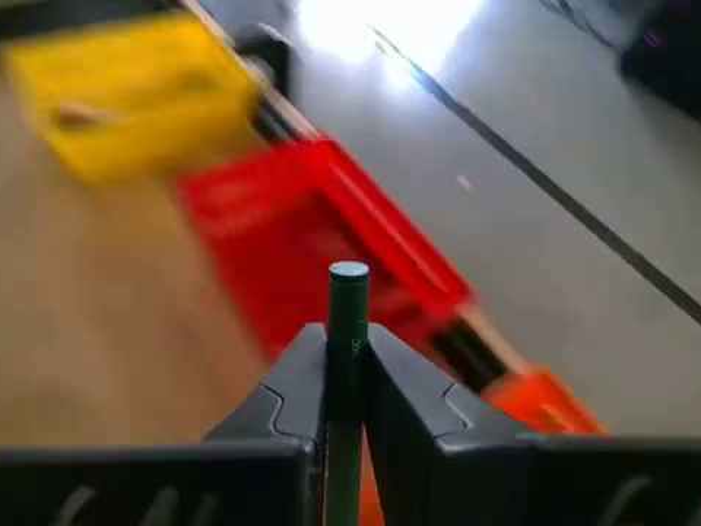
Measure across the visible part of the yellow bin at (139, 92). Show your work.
Real span ≈ 16.0 cm
Opposite edges: (28, 117), (249, 73)
Apparent span = √((249 - 28)² + (117 - 73)²) = 225 px
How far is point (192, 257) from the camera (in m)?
0.322
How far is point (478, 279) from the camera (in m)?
1.410
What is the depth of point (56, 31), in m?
0.445
